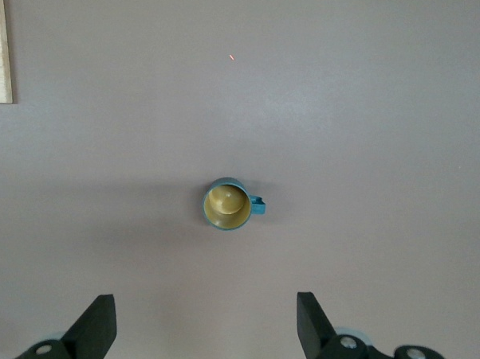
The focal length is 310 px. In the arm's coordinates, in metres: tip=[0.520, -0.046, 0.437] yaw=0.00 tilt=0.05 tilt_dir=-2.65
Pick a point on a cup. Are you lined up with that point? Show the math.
Cup: at (229, 205)
Going straight down, the gripper lands at: (229, 186)
Gap right in the picture ≈ 0.000 m
Gap up in the picture ≈ -0.039 m
Picture right, in the arm's axes = (cos(yaw), sin(yaw)) = (cos(0.00), sin(0.00)) = (1.000, 0.000)
Picture up, in the arm's axes = (-sin(yaw), cos(yaw)) = (0.000, 1.000)
Move = gap right × picture right + gap up × picture up = 0.000 × (1.000, 0.000) + (-0.039) × (0.000, 1.000) = (0.000, -0.039) m
New position = tip + move = (0.520, -0.046) + (0.000, -0.039) = (0.520, -0.085) m
Distance to move = √(0.000² + (-0.039)²) = 0.039 m
Lined up (within 0.02 m)? 0.039 ≥ 0.02, so no
